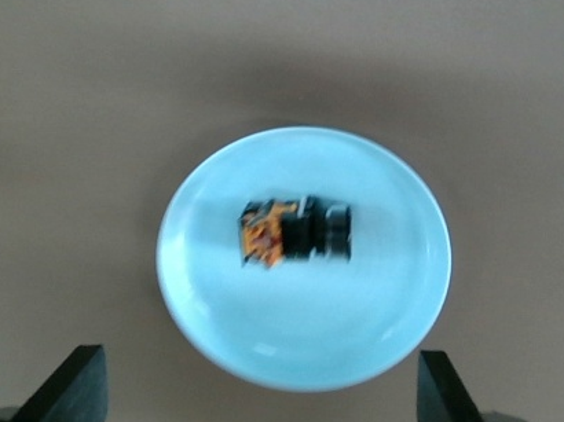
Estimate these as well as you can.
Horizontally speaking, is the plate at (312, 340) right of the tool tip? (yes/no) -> yes
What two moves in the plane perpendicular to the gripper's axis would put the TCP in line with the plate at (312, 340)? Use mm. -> Go 20 mm to the right and 81 mm down.
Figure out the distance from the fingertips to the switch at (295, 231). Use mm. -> approx 153 mm
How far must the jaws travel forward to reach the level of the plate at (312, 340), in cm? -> It's 19.2 cm.
